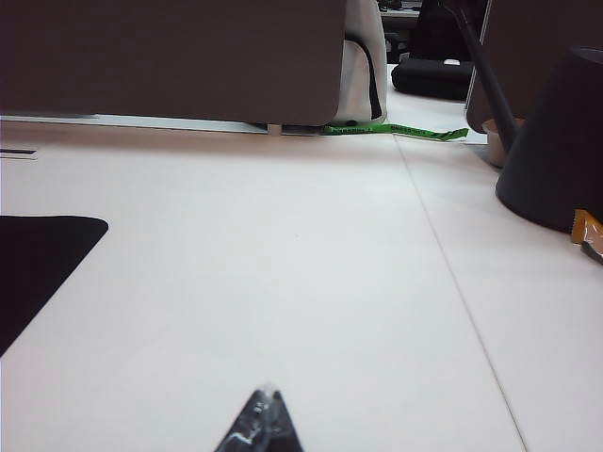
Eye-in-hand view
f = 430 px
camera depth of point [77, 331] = 12.3 inches
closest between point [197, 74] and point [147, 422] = point [147, 422]
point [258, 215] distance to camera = 18.6 inches
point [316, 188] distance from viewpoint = 21.2 inches
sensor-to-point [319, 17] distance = 24.0 inches
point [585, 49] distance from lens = 18.4 inches
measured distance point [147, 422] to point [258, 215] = 10.2 inches
